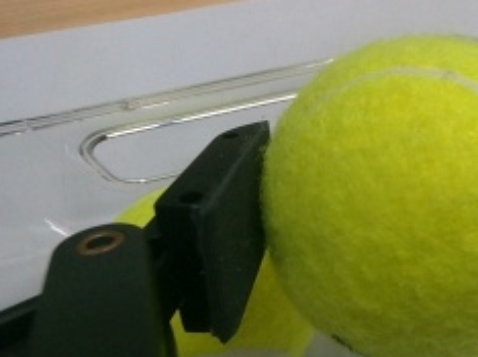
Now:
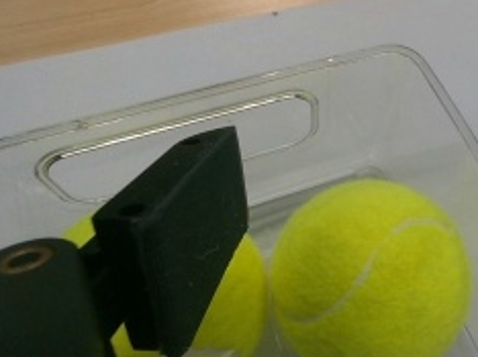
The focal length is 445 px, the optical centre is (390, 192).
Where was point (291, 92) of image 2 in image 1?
hidden
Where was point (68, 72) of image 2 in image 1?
[120, 41]
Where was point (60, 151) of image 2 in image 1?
[106, 131]
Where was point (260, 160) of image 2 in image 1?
hidden
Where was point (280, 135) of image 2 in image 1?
hidden
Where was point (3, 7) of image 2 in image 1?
out of view
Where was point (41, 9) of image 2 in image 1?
out of view
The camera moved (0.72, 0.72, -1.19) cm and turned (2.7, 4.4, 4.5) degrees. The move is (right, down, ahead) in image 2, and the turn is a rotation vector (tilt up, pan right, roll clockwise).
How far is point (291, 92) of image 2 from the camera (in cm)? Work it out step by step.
In image 1: hidden, so can't triangulate
Depth ~ 14.7 cm
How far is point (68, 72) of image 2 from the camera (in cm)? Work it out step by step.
In image 1: (120, 41)
Lens distortion: small
With the camera's turn undone = (120, 41) rotated by (-2.7, -4.4, -4.5) degrees = (64, 80)
Disparity in y = 80 - 72 = 8 px, too small to triangulate
Depth ~ 22.3 cm
